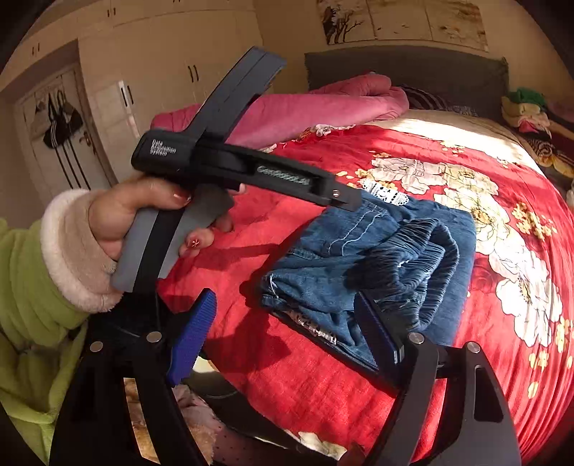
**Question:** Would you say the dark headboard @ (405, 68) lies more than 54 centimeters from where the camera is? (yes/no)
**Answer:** Yes.

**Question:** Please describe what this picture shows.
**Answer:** A hand holds a dark gripper device in a bedroom, beside a bed with a red floral cover on which folded dark blue clothing lies, while the blue-tipped jaws of another gripper appear at the bottom of the view.

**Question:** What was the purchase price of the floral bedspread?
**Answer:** The photo cannot show that.

